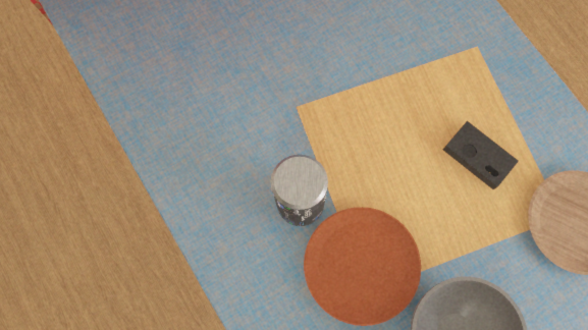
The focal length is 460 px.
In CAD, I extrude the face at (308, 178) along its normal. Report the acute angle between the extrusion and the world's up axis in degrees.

approx. 0°

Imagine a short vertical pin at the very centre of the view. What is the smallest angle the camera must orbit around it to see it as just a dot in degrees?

approx. 17°

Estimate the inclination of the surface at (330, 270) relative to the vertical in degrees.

approx. 90°

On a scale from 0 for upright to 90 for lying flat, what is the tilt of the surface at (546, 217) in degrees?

approx. 90°

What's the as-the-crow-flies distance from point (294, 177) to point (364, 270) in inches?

approx. 7 in

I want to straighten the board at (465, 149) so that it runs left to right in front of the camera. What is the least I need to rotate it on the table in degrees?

approx. 42°

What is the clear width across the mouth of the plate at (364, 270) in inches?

approx. 6 in

